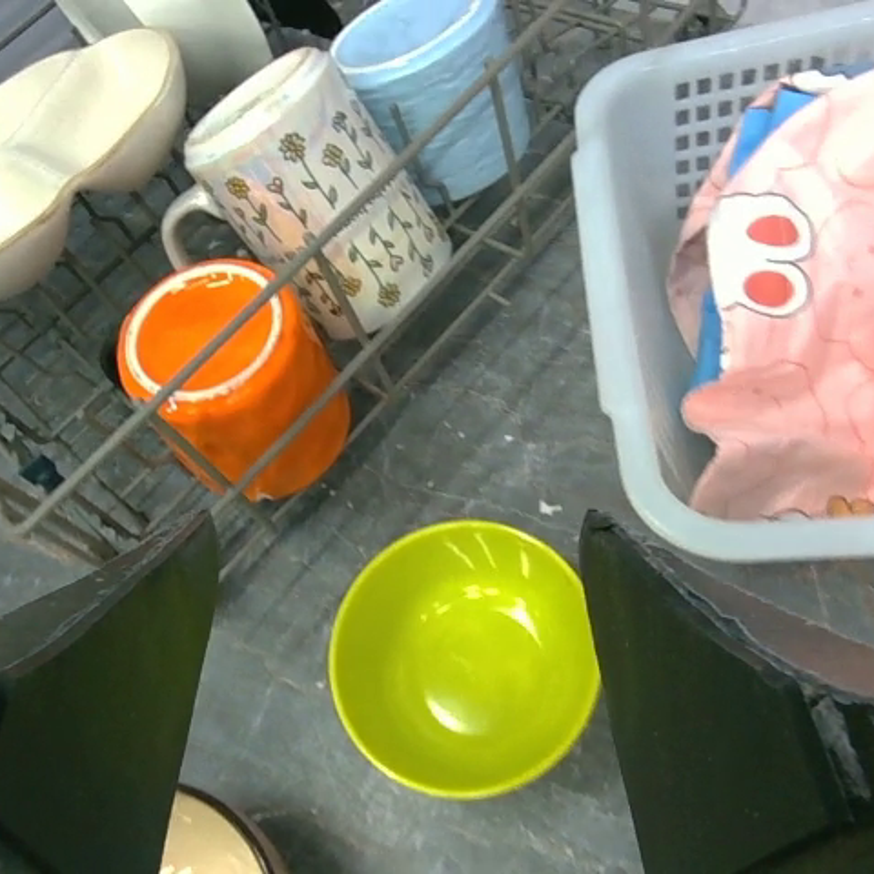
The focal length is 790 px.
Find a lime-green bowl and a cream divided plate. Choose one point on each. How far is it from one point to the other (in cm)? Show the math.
Lime-green bowl: at (459, 645), depth ≈ 36.7 cm
Cream divided plate: at (70, 132), depth ≈ 40.3 cm
Offset across the image ≈ 32.3 cm
Depth offset = 40.3 - 36.7 = 3.6 cm
Distance = sqrt(offset across the image^2 + depth offset^2) = sqrt(32.3^2 + 3.6^2) = 32.5 cm
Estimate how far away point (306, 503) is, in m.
0.436
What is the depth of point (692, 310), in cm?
40.3
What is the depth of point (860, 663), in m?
0.079
